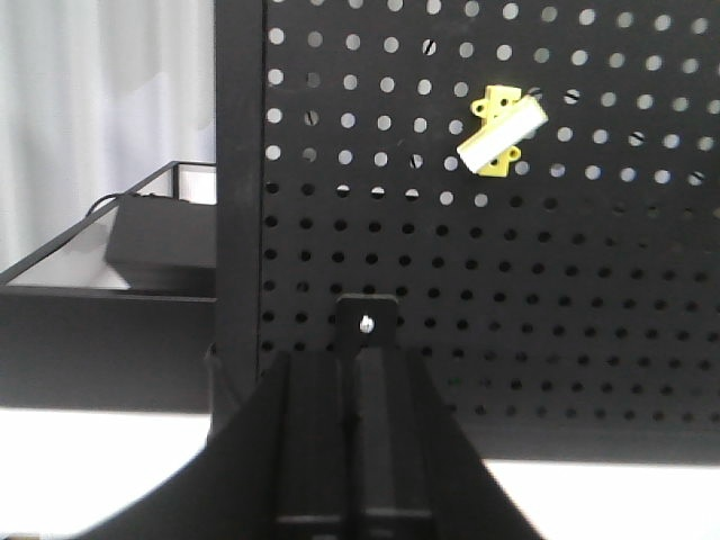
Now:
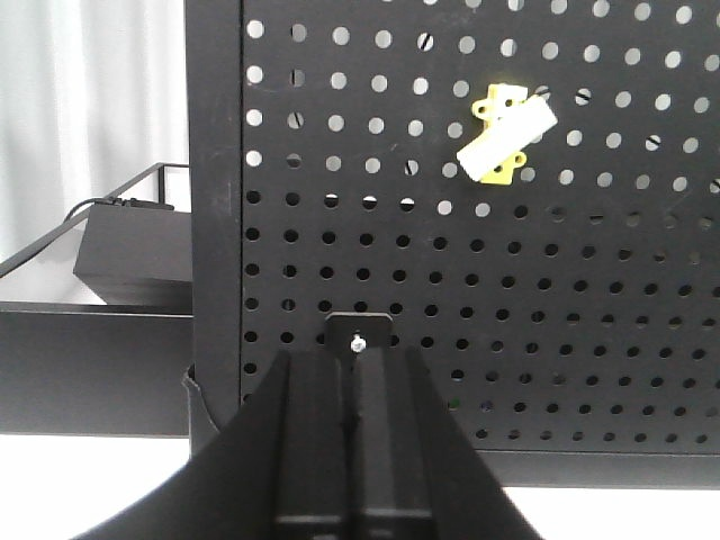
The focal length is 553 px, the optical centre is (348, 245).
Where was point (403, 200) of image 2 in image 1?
[408, 191]
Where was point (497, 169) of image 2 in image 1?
[494, 162]
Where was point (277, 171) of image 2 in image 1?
[294, 164]
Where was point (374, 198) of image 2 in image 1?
[381, 189]
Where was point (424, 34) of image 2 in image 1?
[428, 40]
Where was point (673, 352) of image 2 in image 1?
[658, 334]
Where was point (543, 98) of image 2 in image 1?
[536, 98]
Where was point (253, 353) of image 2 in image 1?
[270, 333]
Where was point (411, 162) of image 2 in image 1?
[415, 156]
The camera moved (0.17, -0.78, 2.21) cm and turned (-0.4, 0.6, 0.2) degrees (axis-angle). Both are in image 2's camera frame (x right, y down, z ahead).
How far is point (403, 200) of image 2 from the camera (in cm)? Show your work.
Same point in image 1: (408, 191)
Lens distortion: small
Corrected for the turn = (408, 191) rotated by (0.4, -0.6, -0.2) degrees = (402, 187)
Shift in y = 187 − 200 = -13 px
Pixels from centre = 187 − 245 = -58 px
Depth = (focal length × move down − pixels from centre × move ahead) ÷ shift = (553 × (-0.78) − (-58) × 2.21) ÷ (-13) = (-431.34 − (-128.18)) ÷ (-13) = -303.16 ÷ (-13) = 23.3 cm
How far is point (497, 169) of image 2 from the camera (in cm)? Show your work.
Same point in image 1: (494, 162)
Lens distortion: small
Corrected for the turn = (494, 162) rotated by (0.4, -0.6, -0.2) degrees = (488, 158)
Shift in y = 158 − 169 = -11 px
Pixels from centre = 158 − 245 = -87 px
Depth = (focal length × move down − pixels from centre × move ahead) ÷ shift = (553 × (-0.78) − (-87) × 2.21) ÷ (-11) = (-431.34 − (-192.27)) ÷ (-11) = -239.07 ÷ (-11) = 21.7 cm
